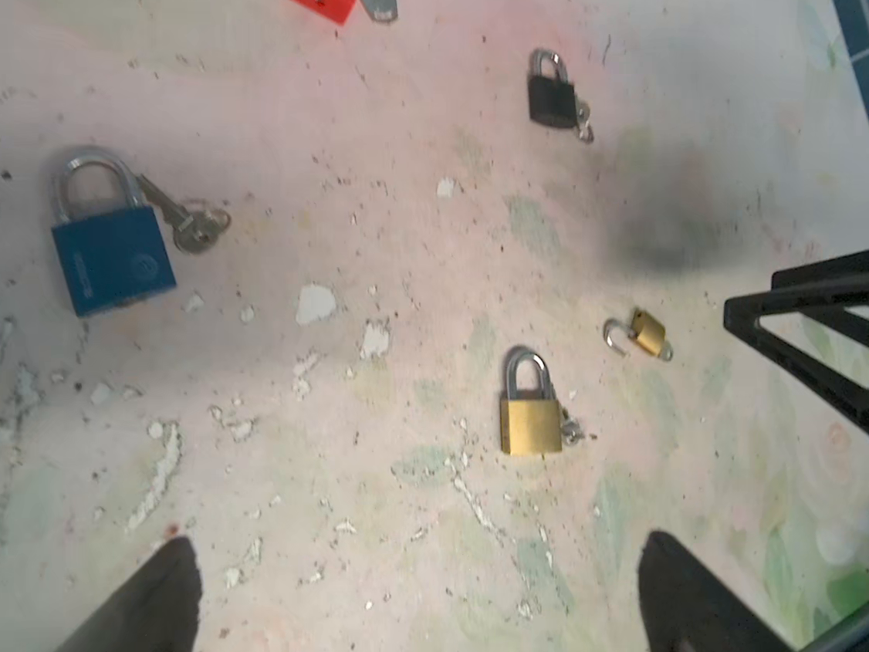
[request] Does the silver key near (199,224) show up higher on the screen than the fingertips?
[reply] yes
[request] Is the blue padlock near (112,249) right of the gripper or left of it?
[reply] left
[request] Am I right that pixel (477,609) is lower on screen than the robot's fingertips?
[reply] yes
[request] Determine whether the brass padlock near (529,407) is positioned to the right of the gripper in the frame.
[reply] yes
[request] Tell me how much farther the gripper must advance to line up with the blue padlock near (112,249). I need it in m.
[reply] 0.129 m
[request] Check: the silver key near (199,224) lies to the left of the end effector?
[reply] yes
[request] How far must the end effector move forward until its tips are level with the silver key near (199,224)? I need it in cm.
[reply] 16.1 cm
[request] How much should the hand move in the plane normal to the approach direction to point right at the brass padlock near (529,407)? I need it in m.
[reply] 0.066 m right; 0.108 m down
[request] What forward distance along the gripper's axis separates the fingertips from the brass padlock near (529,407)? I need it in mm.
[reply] 158 mm
